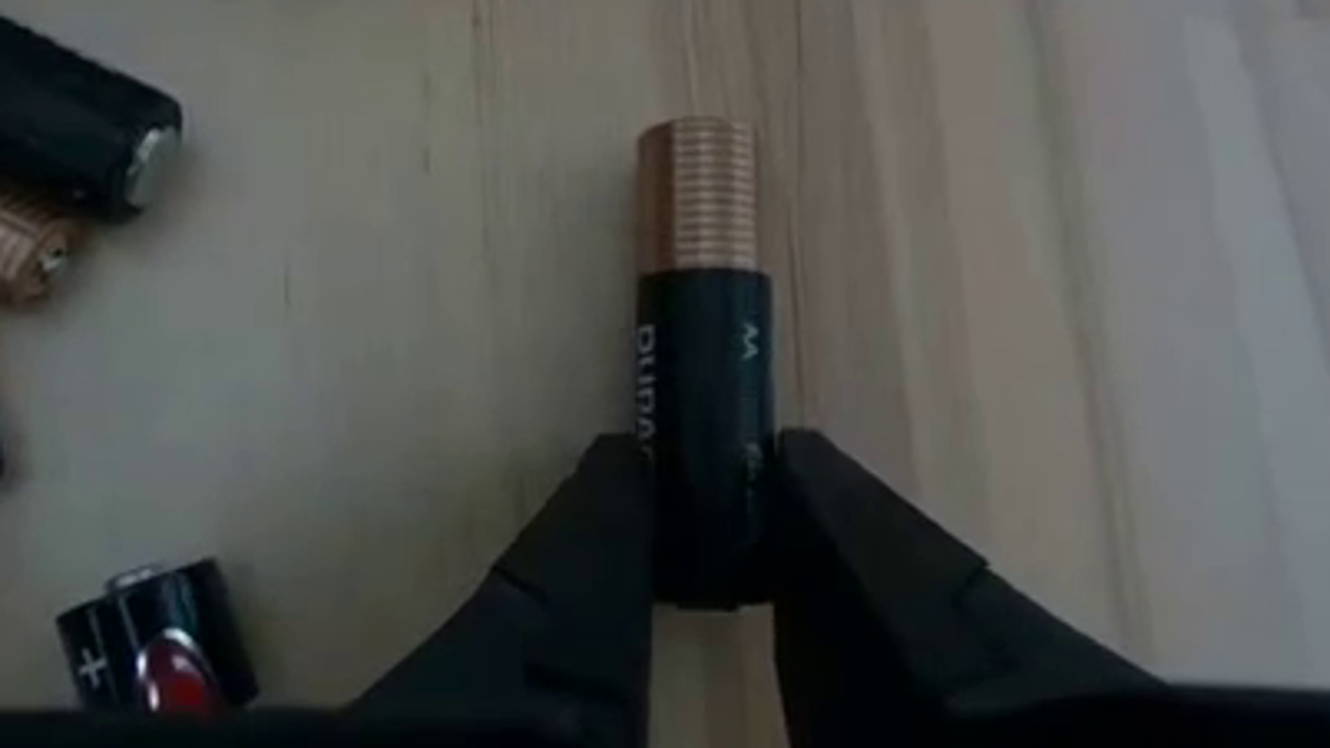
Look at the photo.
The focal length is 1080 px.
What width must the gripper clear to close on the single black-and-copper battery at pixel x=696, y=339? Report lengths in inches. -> Approx. 0.5 in.
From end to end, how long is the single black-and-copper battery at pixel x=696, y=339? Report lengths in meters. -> Approx. 0.048 m.
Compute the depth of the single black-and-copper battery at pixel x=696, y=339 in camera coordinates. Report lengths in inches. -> Approx. 4.1 in.
